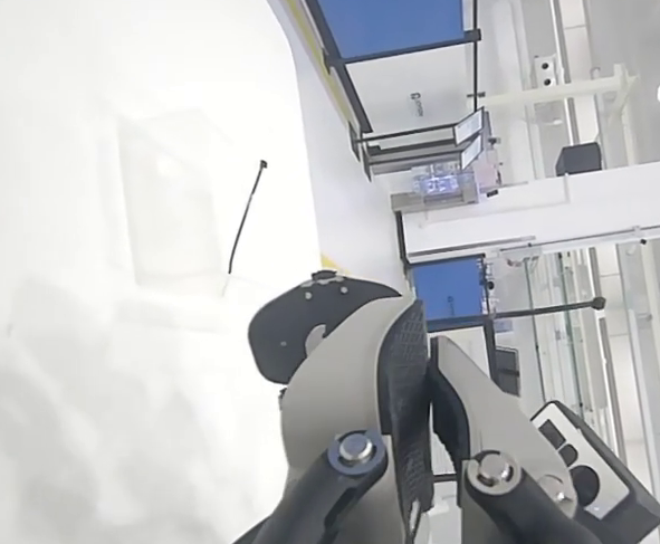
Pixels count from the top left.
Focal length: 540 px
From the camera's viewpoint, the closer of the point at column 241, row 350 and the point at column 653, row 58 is the point at column 241, row 350.
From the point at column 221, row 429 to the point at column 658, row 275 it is 524 cm.
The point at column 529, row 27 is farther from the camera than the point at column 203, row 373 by 423 cm.
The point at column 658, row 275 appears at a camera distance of 445 cm.
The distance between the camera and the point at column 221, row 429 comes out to 35 cm.
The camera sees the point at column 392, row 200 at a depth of 447 cm.
